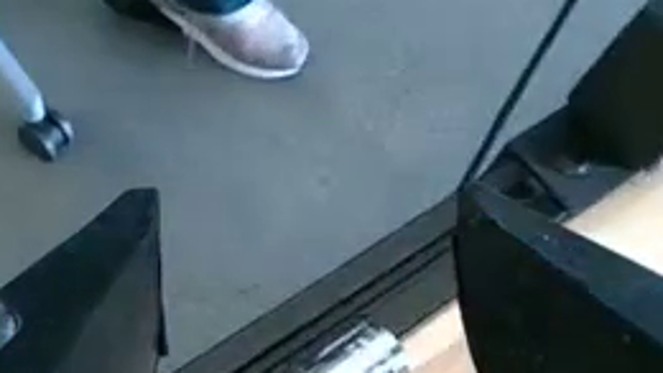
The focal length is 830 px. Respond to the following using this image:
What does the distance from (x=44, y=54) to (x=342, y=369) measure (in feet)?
3.52

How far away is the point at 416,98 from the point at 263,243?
33.1cm

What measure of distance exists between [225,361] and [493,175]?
0.09 meters

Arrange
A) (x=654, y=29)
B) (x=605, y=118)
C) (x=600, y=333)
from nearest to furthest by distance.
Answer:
(x=600, y=333)
(x=654, y=29)
(x=605, y=118)

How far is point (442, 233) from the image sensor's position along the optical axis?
0.685ft

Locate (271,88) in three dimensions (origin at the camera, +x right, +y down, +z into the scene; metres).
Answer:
(-0.089, -0.144, 1.195)

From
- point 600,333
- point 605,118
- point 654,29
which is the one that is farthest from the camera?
point 605,118

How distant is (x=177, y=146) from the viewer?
3.680ft

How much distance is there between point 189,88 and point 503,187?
988 millimetres

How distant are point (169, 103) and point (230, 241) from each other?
0.22m

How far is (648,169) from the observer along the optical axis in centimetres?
22.4

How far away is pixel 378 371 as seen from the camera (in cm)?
17.8

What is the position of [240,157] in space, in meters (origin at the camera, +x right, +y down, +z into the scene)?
(-0.127, -0.042, 1.134)

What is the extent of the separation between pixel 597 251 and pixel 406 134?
1123 millimetres

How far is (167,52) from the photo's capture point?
1185mm

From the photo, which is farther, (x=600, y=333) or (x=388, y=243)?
(x=388, y=243)

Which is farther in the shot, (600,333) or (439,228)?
(439,228)

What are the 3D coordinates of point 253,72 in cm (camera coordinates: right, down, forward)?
(-11.5, -16.7, 119.3)

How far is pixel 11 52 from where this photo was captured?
44.49 inches

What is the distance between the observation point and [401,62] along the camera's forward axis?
1.26 meters

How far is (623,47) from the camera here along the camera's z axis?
201 millimetres

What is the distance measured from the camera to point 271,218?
1106mm
